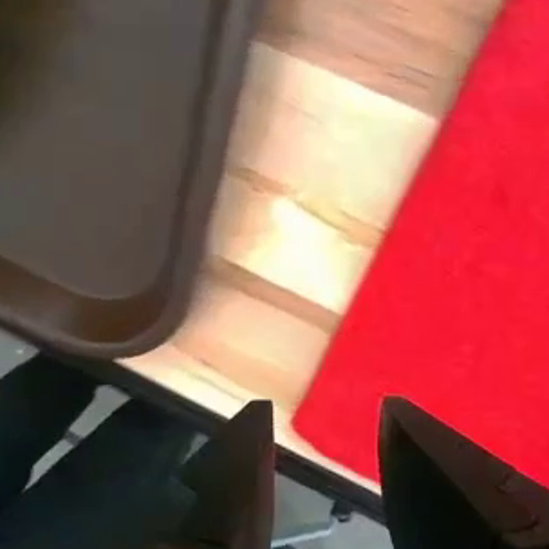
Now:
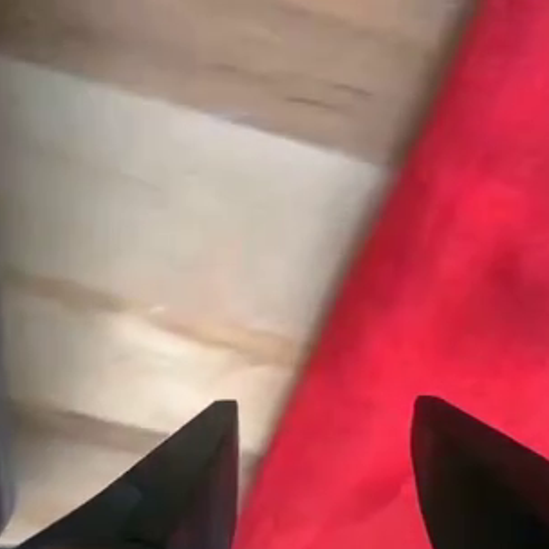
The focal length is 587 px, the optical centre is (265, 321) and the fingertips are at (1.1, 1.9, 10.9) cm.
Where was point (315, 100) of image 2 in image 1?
[401, 75]
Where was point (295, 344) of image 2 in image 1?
[375, 232]
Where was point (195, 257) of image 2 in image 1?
[330, 165]
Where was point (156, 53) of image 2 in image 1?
[328, 45]
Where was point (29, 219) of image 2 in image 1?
[246, 130]
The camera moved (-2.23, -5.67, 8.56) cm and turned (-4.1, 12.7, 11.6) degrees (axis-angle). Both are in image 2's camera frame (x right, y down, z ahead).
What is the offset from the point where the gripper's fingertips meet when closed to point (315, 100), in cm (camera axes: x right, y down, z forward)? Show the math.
Match in image 1: (401, 75)
Lens distortion: small
Without the rotation = (401, 75) rotated by (4.1, -12.7, -11.6) degrees = (215, 19)
Disparity in x = 215 - 315 = -100 px
Pixels from centre = 215 - 265 = -50 px
Depth = (focal length * move right - pixels from centre * move ahead) / disparity = (587 * (-2.23) - (-50) * 8.56) / (-100) = (-1309.01 - (-428)) / (-100) = -881.01 / (-100) = 8.8 cm
Right of the camera = (x - centre x) * depth / focal length = (315 - 265) * 8.8 / 587 = 0.7 cm
Down from the camera = (y - centre y) * depth / focal length = (100 - 321) * 8.8 / 587 = -3.3 cm
Offset = (right, down, depth) - fingertips = (0.7, -3.3, 8.8) - (1.1, 1.9, 10.9) = (-0.4, -5.2, -2.1) cm
Would closing now pinch that exact spot? no
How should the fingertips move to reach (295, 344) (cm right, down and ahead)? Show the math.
Match in image 1: (375, 232)
Lens distortion: small
Without the rotation = (375, 232) rotated by (4.1, -12.7, -11.6) degrees = (221, 183)
Disparity in y = 183 - 344 = -161 px
Pixels from centre = 183 - 321 = -138 px
Depth = (focal length * move down - pixels from centre * move ahead) / disparity = (587 * (-5.67) - (-138) * 8.56) / (-161) = (-3328.29 - (-1181.28)) / (-161) = -2147.01 / (-161) = 13.3 cm
Right of the camera = (x - centre x) * depth / focal length = (295 - 265) * 13.3 / 587 = 0.7 cm
Down from the camera = (y - centre y) * depth / focal length = (344 - 321) * 13.3 / 587 = 0.5 cm
Offset = (right, down, depth) - fingertips = (0.7, 0.5, 13.3) - (1.1, 1.9, 10.9) = (-0.4, -1.4, 2.4) cm
Would closing now pinch that exact spot? no
